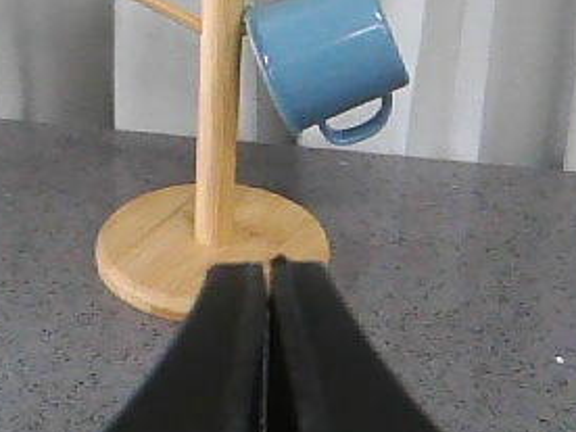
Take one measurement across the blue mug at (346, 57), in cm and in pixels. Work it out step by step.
True size: about 6.8 cm
Opposite edges: (267, 89), (393, 39)
Apparent size = sqrt((393 - 267)^2 + (89 - 39)^2) = 136 px
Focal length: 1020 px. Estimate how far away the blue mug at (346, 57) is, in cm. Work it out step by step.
Depth = focal length * true size / apparent size = 1020 * 6.8 / 136 = 51.0 cm
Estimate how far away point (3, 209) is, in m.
0.618
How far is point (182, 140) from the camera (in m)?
0.712
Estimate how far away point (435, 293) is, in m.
0.559
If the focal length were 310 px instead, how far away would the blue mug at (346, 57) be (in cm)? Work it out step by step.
Depth = focal length * true size / apparent size = 310 * 6.8 / 136 = 15.5 cm
